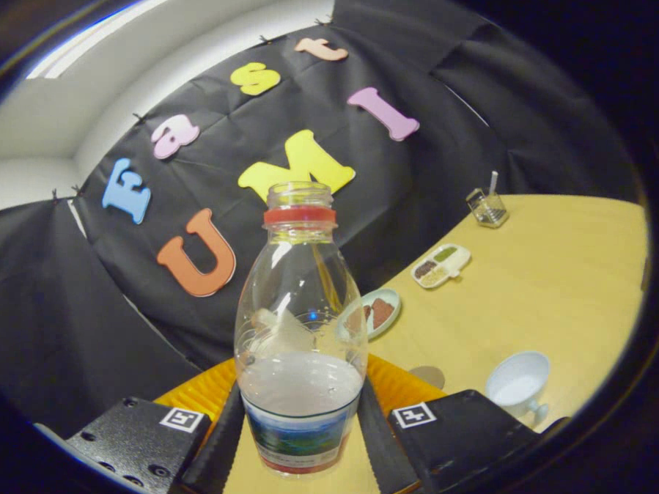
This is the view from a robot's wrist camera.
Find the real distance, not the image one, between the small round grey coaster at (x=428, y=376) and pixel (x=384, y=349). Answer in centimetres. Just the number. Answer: 16.0
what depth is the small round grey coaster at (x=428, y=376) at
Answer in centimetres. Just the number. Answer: 31.4
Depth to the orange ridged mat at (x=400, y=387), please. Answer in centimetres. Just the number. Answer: 8.8
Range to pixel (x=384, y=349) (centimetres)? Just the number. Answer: 46.6
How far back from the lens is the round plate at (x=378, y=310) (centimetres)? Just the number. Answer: 62.7
